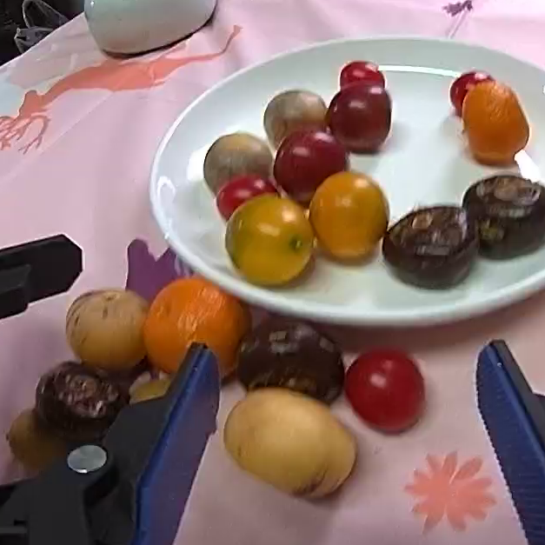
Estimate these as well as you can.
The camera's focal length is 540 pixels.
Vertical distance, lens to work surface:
0.198 m
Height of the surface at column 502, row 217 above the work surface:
0.025 m
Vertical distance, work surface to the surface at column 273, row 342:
0.035 m
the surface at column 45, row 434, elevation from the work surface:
0.021 m
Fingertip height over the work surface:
0.082 m
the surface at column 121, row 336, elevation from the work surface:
0.026 m
